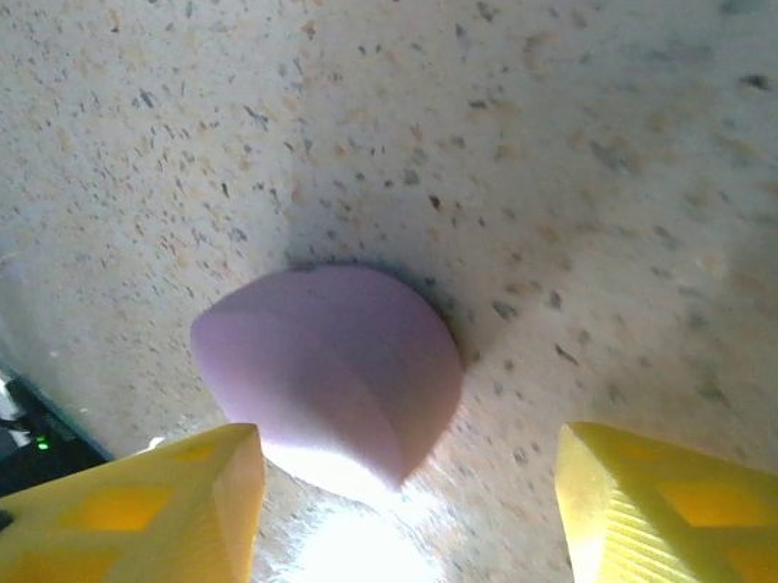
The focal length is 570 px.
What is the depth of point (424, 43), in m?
0.079
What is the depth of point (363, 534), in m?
0.172
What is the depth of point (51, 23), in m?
0.145
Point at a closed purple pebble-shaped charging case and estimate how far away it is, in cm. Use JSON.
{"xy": [334, 374], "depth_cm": 9.1}
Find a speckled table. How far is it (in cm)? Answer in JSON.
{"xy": [630, 65], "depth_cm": 6.4}
